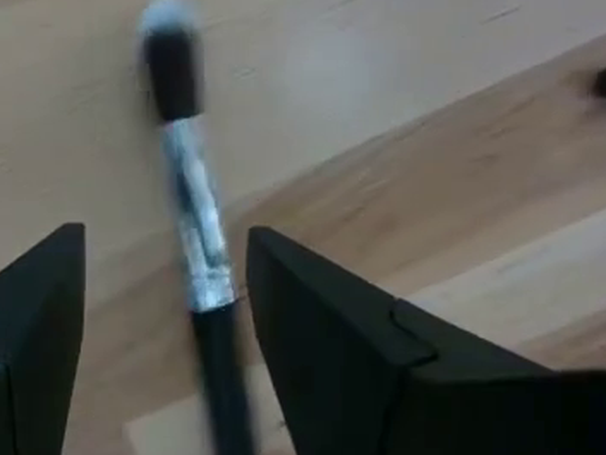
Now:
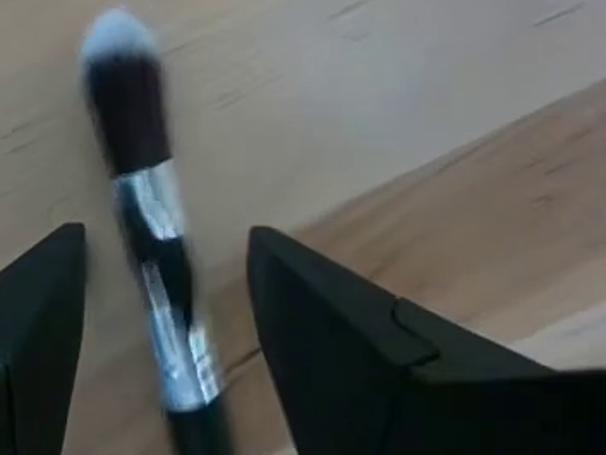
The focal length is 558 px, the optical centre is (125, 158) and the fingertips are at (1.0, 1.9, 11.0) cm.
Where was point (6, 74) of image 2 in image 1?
[75, 43]
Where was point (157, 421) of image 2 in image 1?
[181, 323]
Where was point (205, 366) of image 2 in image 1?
[223, 275]
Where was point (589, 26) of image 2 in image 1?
[526, 24]
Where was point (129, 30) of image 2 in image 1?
[174, 11]
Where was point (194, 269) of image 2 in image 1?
[218, 201]
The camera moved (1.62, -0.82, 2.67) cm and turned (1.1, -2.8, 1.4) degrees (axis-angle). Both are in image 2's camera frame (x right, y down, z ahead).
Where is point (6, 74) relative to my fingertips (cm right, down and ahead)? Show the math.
Match in image 1: (75, 43)
Lens distortion: small
Corrected for the turn = (75, 43) rotated by (-1.1, 2.8, -1.4) degrees = (100, 55)
Parallax in x = 100 − 6 = 94 px
Pixels from centre = 100 − 125 = -25 px
Depth = (focal length × move right − pixels from centre × move ahead) ÷ parallax = (558 × 1.62 − (-25) × 2.67) ÷ 94 = (903.96 − (-66.75)) ÷ 94 = 970.71 ÷ 94 = 10.3 cm
Right of the camera = (x − centre x) × depth ÷ focal length = (6 − 125) × 10.3 ÷ 558 = -2.2 cm
Down from the camera = (y − centre y) × depth ÷ focal length = (74 − 158) × 10.3 ÷ 558 = -1.6 cm
Offset = (right, down, depth) − fingertips = (-2.2, -1.6, 10.3) − (1.0, 1.9, 11.0) = (-3.2, -3.5, -0.7) cm
Between the fingers? no
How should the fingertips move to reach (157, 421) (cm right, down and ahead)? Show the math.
Match in image 1: (181, 323)
Lens distortion: small
Corrected for the turn = (181, 323) rotated by (-1.1, 2.8, -1.4) degrees = (213, 334)
Parallax in y = 334 − 421 = -87 px
Pixels from centre = 334 − 158 = 176 px
Depth = (focal length × move down − pixels from centre × move ahead) ÷ parallax = (558 × (-0.82) − 176 × 2.67) ÷ (-87) = (-457.56 − 469.92) ÷ (-87) = -927.48 ÷ (-87) = 10.7 cm
Right of the camera = (x − centre x) × depth ÷ focal length = (157 − 125) × 10.7 ÷ 558 = 0.6 cm
Down from the camera = (y − centre y) × depth ÷ focal length = (421 − 158) × 10.7 ÷ 558 = 5.0 cm
Offset = (right, down, depth) − fingertips = (0.6, 5.0, 10.7) − (1.0, 1.9, 11.0) = (-0.4, 3.1, -0.3) cm
Between the fingers? no
